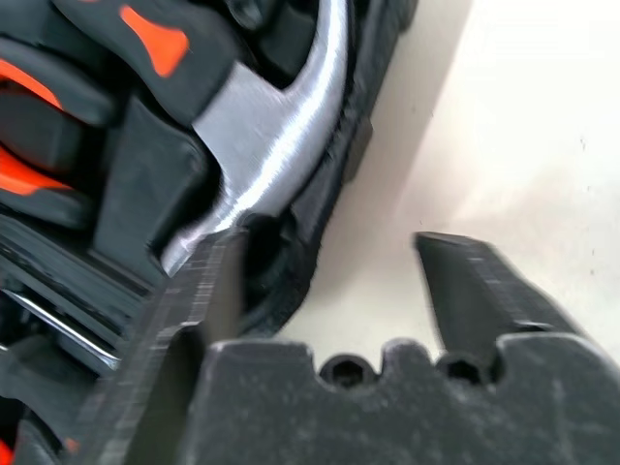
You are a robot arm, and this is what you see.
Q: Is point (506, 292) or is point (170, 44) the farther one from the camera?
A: point (170, 44)
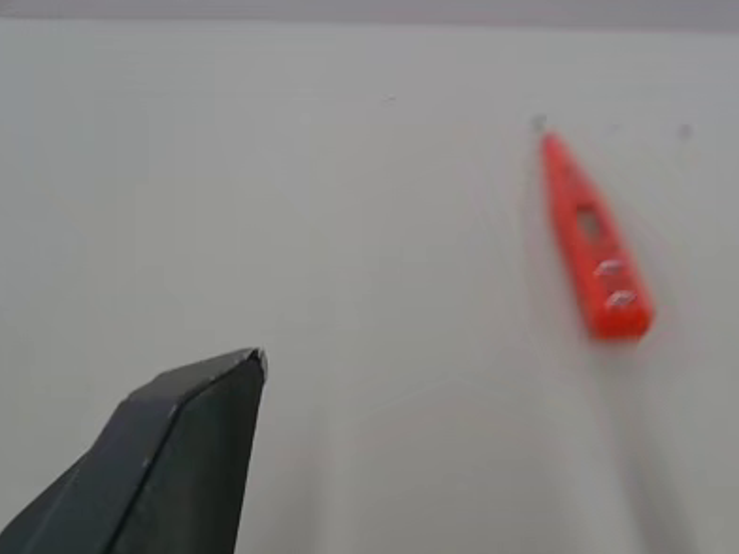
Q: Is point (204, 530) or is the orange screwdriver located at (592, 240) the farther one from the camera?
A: the orange screwdriver located at (592, 240)
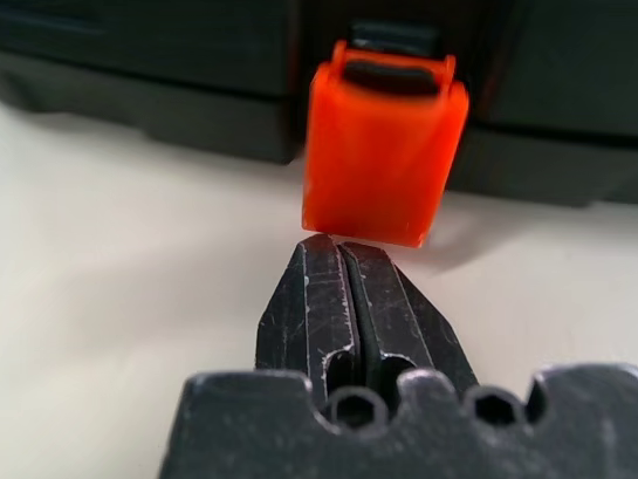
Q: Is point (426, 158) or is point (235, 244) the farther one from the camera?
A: point (235, 244)
